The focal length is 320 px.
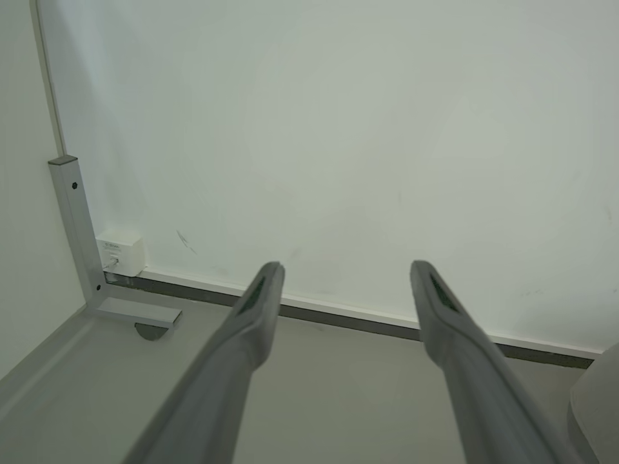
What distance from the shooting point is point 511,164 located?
0.558m

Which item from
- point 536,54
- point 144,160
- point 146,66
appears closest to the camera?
point 536,54

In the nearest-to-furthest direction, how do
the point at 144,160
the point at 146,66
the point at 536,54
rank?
the point at 536,54, the point at 146,66, the point at 144,160

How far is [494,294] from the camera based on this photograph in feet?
2.249

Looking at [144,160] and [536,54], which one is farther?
[144,160]

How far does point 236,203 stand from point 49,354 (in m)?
0.455

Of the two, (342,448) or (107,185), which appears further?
(107,185)

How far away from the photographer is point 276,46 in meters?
0.547

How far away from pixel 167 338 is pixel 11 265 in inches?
12.35

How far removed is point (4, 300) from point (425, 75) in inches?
29.69

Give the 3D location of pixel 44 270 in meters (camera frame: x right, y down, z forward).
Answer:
(-0.446, 0.066, 0.554)

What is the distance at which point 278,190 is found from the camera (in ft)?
2.166

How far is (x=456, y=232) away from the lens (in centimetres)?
63.5

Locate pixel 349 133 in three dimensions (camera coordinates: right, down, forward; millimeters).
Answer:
(76, -183, 587)

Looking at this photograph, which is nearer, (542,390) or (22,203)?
(22,203)

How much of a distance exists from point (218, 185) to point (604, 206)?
0.780 meters

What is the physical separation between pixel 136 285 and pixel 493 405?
88.6cm

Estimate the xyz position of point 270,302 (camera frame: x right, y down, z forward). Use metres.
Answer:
(-0.011, 0.020, 0.091)

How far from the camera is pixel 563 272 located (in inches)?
24.86

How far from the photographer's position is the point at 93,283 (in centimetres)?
65.0

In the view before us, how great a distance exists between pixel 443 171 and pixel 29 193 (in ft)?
2.274

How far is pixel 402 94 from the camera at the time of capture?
1.781 feet

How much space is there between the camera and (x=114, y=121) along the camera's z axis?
25.77 inches
